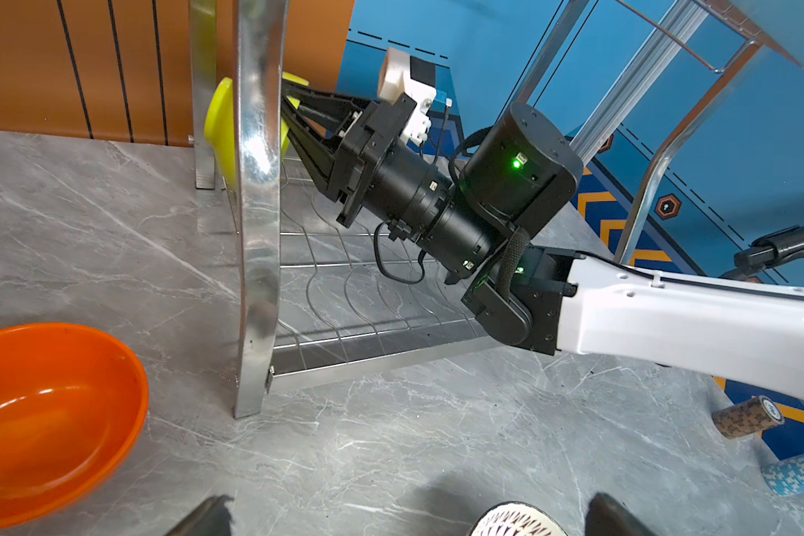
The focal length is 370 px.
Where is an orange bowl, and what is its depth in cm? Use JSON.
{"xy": [22, 413], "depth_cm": 22.8}
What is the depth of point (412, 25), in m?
0.49
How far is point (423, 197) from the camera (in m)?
0.28
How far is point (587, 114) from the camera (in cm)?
78.0
